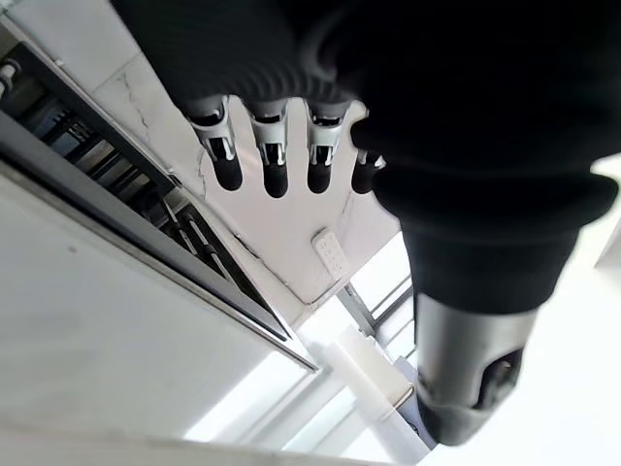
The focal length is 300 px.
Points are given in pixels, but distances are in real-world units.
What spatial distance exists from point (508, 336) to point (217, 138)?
0.129 m

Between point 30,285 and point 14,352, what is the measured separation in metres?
0.017

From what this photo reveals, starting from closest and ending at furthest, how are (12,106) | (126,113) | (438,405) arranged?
(438,405)
(12,106)
(126,113)

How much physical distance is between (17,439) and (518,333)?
13.2 cm

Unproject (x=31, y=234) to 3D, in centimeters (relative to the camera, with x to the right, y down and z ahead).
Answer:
(-6.6, -0.4, 7.0)

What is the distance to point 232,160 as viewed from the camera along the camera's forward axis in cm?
15.5

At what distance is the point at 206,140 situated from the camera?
0.135 m

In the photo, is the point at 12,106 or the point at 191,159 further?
the point at 191,159

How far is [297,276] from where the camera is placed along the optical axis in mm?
929

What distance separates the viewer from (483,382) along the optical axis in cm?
7.7

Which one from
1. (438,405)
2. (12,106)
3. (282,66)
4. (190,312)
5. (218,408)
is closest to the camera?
(282,66)

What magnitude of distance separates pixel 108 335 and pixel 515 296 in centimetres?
10.4

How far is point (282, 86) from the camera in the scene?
68 mm

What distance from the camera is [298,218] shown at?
821 millimetres

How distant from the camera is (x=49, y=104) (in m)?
0.328

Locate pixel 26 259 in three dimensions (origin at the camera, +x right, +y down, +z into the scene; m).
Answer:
(-0.067, 0.002, 0.070)

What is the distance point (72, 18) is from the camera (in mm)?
416

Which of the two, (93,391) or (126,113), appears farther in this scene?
(126,113)

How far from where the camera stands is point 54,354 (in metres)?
0.079

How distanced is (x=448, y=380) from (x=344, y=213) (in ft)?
2.807

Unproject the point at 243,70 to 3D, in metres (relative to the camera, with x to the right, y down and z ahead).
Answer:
(-0.016, -0.039, 0.066)

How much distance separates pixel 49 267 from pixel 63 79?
1.272 ft

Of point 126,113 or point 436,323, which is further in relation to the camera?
point 126,113
